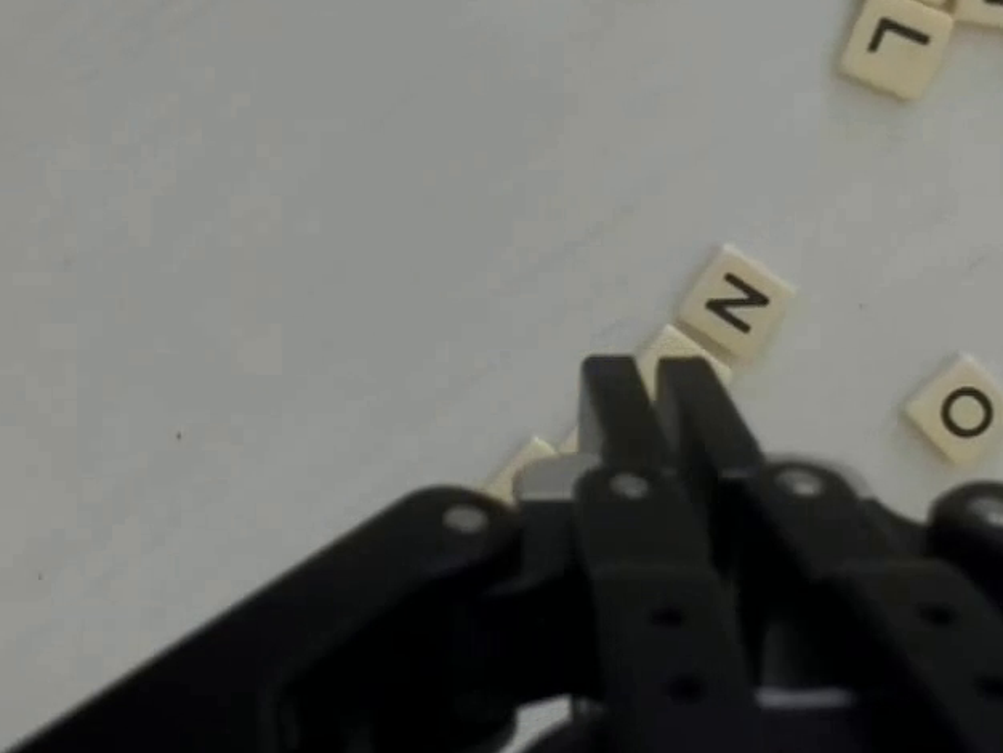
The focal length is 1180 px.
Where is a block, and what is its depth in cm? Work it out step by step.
Pixel: (894, 50)
Edges: (879, 90), (914, 1)
Size in pixels = √((914 − 879)² + (90 − 1)²) = 96 px
True size ≈ 1.9 cm
Distance from the camera = focal length × true size / size in pixels = 1180 × 1.9 / 96 = 23.4 cm
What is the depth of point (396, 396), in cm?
25.7
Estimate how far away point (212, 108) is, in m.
0.245
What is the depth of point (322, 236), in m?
0.250
